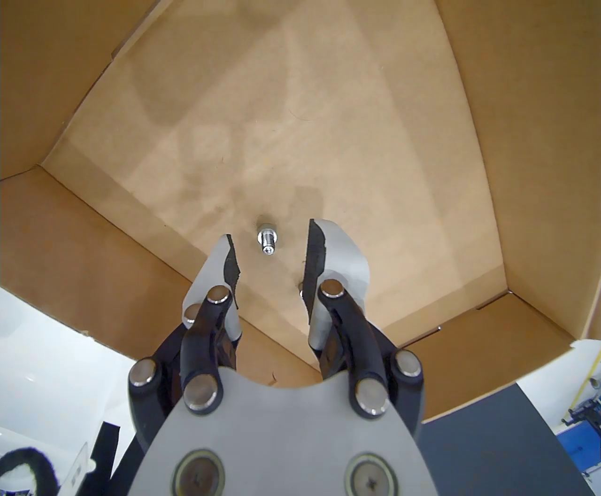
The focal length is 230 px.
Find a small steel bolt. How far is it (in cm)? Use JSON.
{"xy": [265, 236], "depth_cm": 13.7}
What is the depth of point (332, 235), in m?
0.103
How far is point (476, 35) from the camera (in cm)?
8.7
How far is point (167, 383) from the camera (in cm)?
6.7
